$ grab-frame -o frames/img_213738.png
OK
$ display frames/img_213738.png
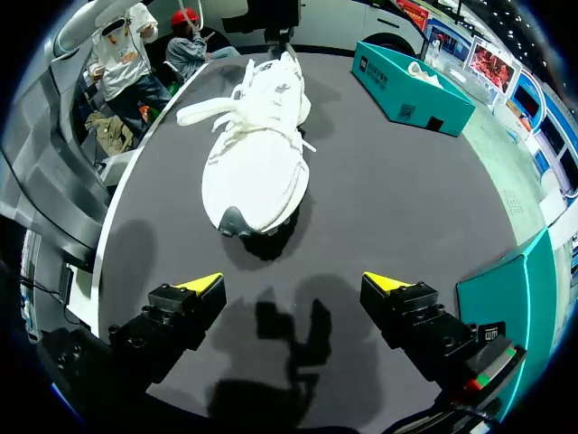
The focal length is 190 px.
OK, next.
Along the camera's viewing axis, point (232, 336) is 0.183 m out.
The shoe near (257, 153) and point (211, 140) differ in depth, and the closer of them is the shoe near (257, 153).
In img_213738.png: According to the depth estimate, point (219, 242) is 0.244 m from the camera.
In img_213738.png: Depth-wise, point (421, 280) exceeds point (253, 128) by 0.066 m.
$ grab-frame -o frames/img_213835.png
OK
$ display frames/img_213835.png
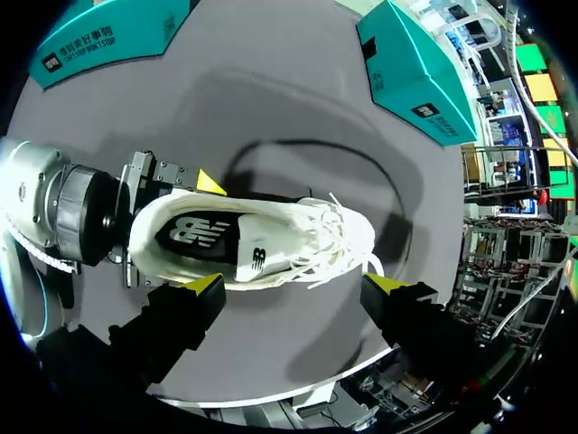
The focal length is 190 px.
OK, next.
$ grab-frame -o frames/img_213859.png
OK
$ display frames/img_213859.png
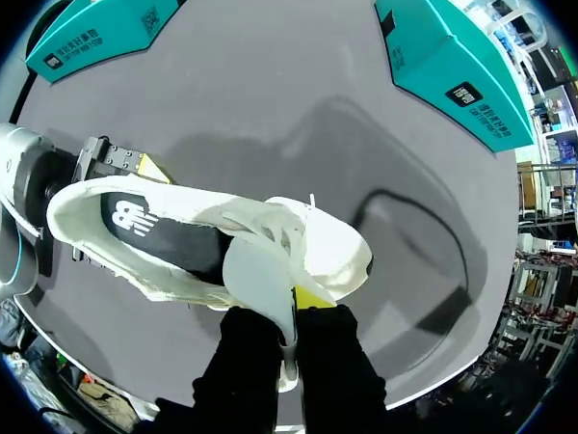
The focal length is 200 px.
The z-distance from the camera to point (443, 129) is 0.256 m.
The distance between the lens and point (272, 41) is 0.212 m.
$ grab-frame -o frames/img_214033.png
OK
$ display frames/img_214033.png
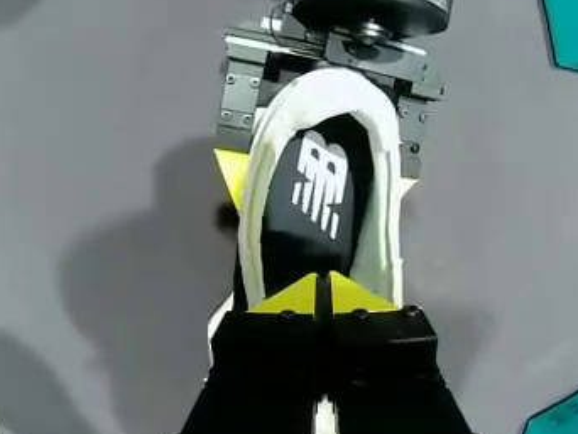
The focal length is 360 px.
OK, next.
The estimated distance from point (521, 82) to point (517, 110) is 0.029 m.
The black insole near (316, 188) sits 0.208 m from the camera.
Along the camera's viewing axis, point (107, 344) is 0.254 m out.
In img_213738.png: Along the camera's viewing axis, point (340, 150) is 0.338 m out.
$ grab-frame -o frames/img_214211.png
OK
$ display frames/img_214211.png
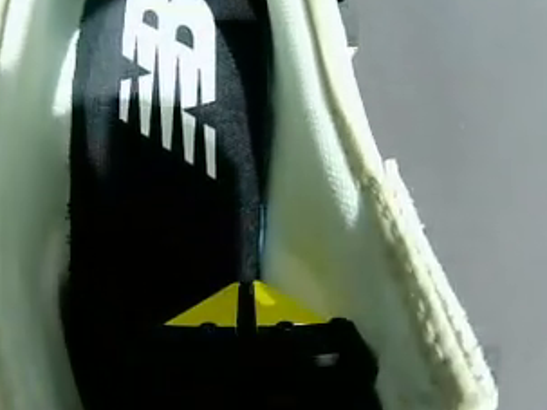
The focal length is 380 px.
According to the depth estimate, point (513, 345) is 0.204 m from the camera.
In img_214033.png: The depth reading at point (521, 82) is 0.260 m.
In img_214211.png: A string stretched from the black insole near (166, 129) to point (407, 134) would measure 0.119 m.
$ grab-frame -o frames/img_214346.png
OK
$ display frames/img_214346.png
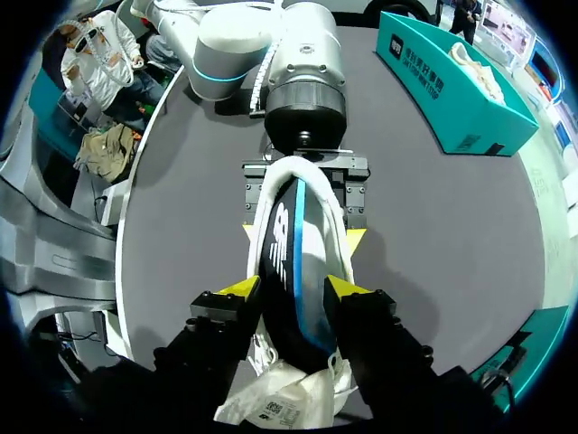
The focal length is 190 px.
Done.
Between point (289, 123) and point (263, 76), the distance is 0.126 m.
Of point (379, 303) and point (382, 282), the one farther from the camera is point (382, 282).
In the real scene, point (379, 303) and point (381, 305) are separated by 0.002 m, point to point.
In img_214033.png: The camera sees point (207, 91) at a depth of 0.240 m.
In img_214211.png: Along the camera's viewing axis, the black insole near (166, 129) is 0.102 m out.
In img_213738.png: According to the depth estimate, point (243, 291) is 0.214 m from the camera.
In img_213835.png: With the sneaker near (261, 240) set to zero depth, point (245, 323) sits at 0.093 m.
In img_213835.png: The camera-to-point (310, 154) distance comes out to 0.271 m.
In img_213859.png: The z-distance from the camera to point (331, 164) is 0.226 m.
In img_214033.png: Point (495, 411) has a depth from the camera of 0.293 m.
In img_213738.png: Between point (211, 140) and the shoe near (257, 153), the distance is 0.265 m.
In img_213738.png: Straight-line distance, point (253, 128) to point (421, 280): 0.287 m.
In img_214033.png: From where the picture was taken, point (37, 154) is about 0.234 m away.
